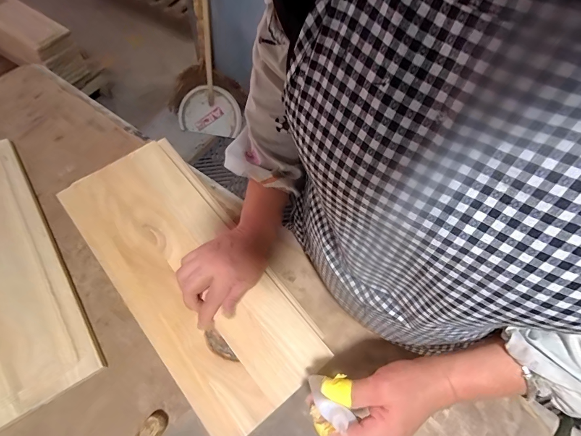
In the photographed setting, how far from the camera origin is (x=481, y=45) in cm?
14.8

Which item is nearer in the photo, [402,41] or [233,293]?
[402,41]

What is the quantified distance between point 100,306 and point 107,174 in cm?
21.8

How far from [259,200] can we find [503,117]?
314mm

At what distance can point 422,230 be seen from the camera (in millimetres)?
194

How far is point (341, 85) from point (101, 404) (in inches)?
19.22

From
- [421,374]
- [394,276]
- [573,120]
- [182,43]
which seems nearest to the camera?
[573,120]

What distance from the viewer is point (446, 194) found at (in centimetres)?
17.9

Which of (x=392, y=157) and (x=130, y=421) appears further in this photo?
(x=130, y=421)

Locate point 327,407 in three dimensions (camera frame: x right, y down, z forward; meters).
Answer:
(0.036, 0.187, 0.312)

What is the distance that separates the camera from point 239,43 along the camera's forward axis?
4.660 feet

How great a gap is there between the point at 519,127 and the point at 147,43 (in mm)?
2059

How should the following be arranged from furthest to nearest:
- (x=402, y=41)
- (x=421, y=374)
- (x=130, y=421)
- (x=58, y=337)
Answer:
(x=58, y=337) > (x=130, y=421) > (x=421, y=374) > (x=402, y=41)

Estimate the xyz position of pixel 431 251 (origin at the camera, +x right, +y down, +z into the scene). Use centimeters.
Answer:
(8.6, 2.1, 20.1)

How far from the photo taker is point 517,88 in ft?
0.476

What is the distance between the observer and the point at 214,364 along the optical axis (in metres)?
0.414

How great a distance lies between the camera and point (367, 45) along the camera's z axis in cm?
17.5

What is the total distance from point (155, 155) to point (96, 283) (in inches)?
9.01

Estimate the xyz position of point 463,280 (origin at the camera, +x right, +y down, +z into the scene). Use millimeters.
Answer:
(104, 39, 198)

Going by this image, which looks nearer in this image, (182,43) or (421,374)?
(421,374)

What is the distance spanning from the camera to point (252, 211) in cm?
43.9

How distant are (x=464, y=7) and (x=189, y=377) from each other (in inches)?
17.18

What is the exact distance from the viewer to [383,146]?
18.3 cm
